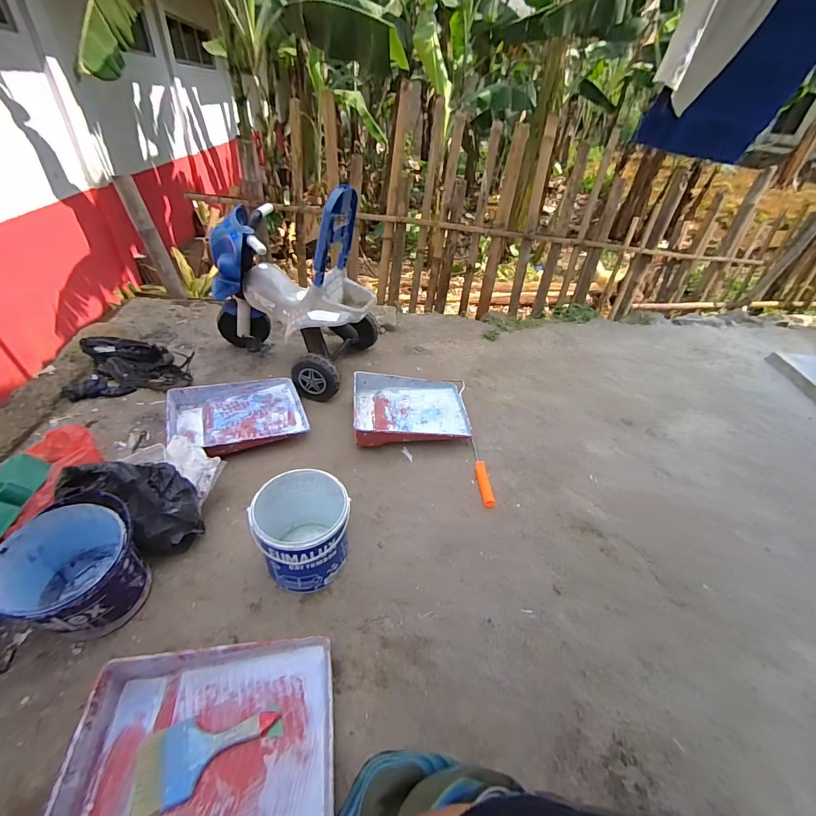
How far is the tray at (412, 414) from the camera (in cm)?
125.8
